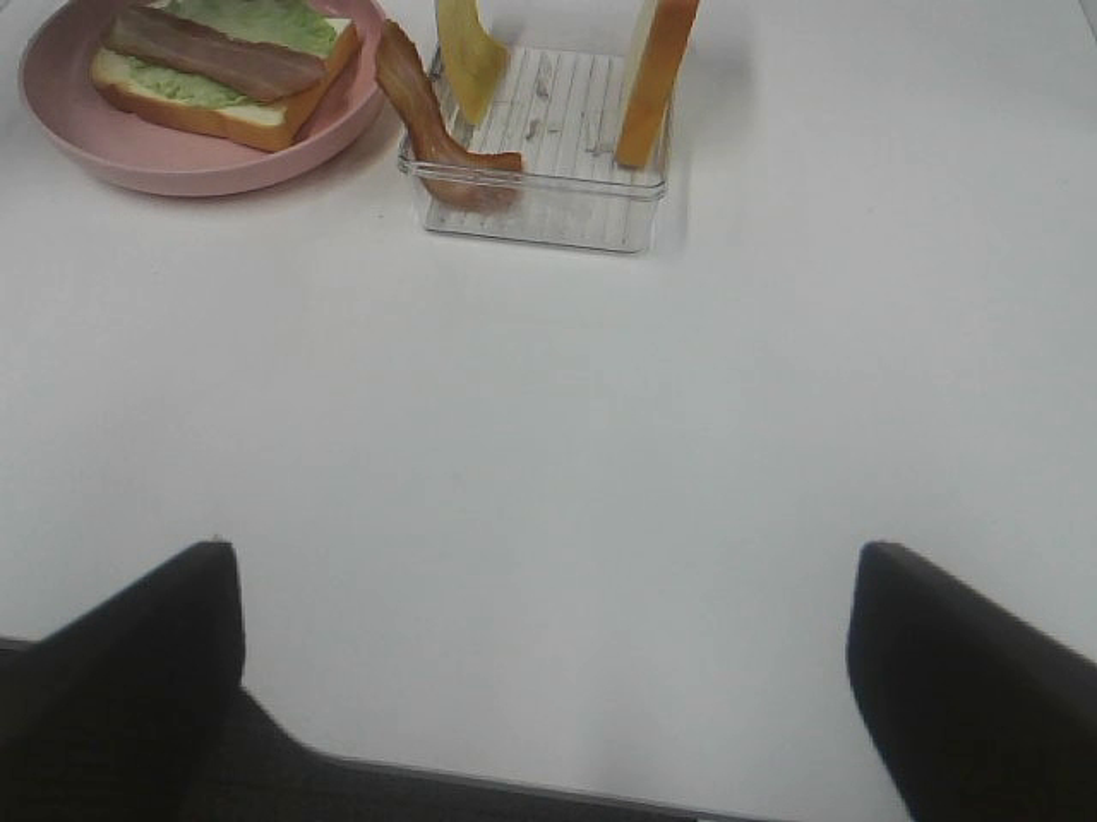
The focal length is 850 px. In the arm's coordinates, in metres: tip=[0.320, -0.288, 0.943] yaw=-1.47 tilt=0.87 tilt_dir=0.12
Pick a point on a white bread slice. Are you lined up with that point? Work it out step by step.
White bread slice: at (660, 38)
Going straight down, the gripper lands at: (547, 758)
Offset right in the picture: about 0.055 m
Offset up in the picture: about 0.314 m
Picture right, in the arm's axes = (cos(yaw), sin(yaw)) = (cos(-1.47), sin(-1.47)) = (0.101, -0.995)
Picture up, in the arm's axes = (-sin(yaw), cos(yaw)) = (0.995, 0.101)
Move = offset right * picture right + offset up * picture up = 0.055 * (0.101, -0.995) + 0.314 * (0.995, 0.101) = (0.318, -0.023) m
Goal = tip + move = (0.320, -0.288) + (0.318, -0.023) = (0.638, -0.311) m
Distance to move = sqrt(0.318^2 + (-0.023)^2) = 0.319 m
Lined up (within 0.02 m)? 0.319 >= 0.02, so no
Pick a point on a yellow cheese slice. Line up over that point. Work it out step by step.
Yellow cheese slice: at (473, 59)
Going straight down, the gripper lands at: (547, 758)
Offset right in the picture: about -0.042 m
Offset up in the picture: about 0.371 m
Picture right, in the arm's axes = (cos(yaw), sin(yaw)) = (cos(-1.47), sin(-1.47)) = (0.101, -0.995)
Picture up, in the arm's axes = (-sin(yaw), cos(yaw)) = (0.995, 0.101)
Move = offset right * picture right + offset up * picture up = -0.042 * (0.101, -0.995) + 0.371 * (0.995, 0.101) = (0.365, 0.079) m
Goal = tip + move = (0.320, -0.288) + (0.365, 0.079) = (0.685, -0.209) m
Distance to move = sqrt(0.365^2 + 0.079^2) = 0.373 m
Lined up already (within 0.02 m)? 0.373 >= 0.02, so no
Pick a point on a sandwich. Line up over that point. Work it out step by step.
Sandwich: at (237, 69)
Going straight down, the gripper lands at: (547, 758)
Offset right in the picture: about -0.167 m
Offset up in the picture: about 0.344 m
Picture right, in the arm's axes = (cos(yaw), sin(yaw)) = (cos(-1.47), sin(-1.47)) = (0.101, -0.995)
Picture up, in the arm's axes = (-sin(yaw), cos(yaw)) = (0.995, 0.101)
Move = offset right * picture right + offset up * picture up = -0.167 * (0.101, -0.995) + 0.344 * (0.995, 0.101) = (0.325, 0.201) m
Goal = tip + move = (0.320, -0.288) + (0.325, 0.201) = (0.645, -0.087) m
Distance to move = sqrt(0.325^2 + 0.201^2) = 0.382 m
Lined up already (within 0.02 m)? 0.382 >= 0.02, so no
